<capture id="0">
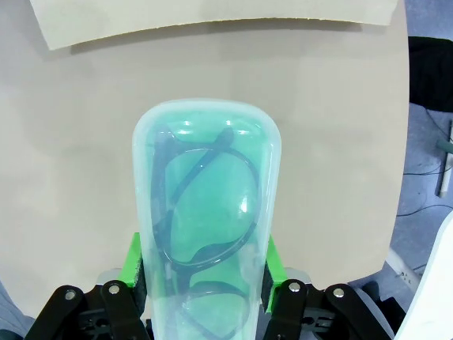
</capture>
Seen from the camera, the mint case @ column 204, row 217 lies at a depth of 117 millimetres.
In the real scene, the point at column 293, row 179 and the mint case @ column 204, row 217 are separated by 214 millimetres, point to point.
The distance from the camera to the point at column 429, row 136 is 1320 millimetres.
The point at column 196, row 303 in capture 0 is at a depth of 126 millimetres.
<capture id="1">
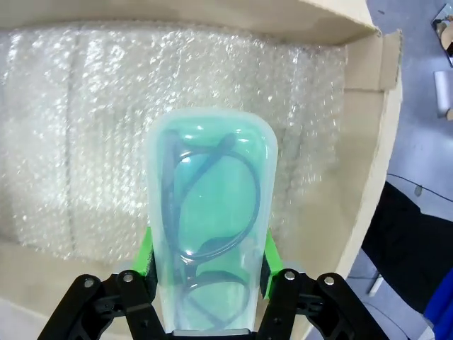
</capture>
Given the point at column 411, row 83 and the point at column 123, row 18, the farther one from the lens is the point at column 411, row 83.
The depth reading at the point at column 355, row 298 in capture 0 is 95 millimetres.
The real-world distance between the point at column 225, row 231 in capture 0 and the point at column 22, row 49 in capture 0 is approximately 283 millimetres.
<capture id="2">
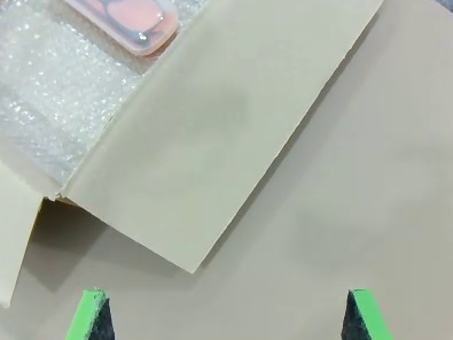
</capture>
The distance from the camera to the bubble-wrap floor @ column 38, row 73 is 390 millimetres.
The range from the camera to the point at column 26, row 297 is 357 millimetres.
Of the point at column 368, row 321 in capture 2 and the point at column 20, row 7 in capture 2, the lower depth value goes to the point at column 368, row 321 in capture 2.
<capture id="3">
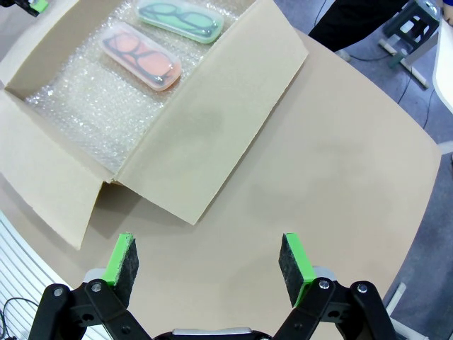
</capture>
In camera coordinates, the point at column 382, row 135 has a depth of 396 millimetres.
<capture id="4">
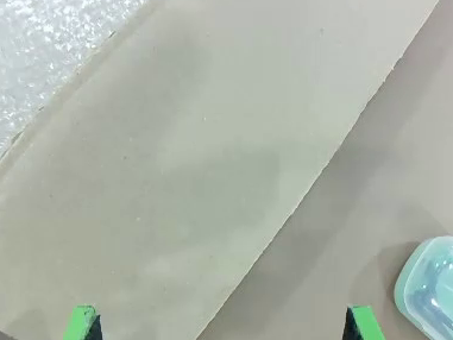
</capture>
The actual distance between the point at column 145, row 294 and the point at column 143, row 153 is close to 64 millimetres.
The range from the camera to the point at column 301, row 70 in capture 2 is 348 millimetres.
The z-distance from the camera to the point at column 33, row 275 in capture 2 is 361 millimetres.
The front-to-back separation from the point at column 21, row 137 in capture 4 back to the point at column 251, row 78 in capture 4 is 49 millimetres.
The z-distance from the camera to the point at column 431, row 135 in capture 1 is 1221 millimetres.
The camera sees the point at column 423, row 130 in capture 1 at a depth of 1205 millimetres.
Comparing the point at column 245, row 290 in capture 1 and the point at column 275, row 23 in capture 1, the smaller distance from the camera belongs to the point at column 245, row 290 in capture 1.
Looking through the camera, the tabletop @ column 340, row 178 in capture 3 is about 380 millimetres away.
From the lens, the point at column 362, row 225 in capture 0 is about 353 millimetres away.
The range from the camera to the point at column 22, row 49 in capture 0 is 226 millimetres.
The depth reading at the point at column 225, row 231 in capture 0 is 119 millimetres.
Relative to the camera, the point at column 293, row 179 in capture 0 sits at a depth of 314 millimetres.
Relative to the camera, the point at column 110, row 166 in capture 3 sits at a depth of 338 millimetres.
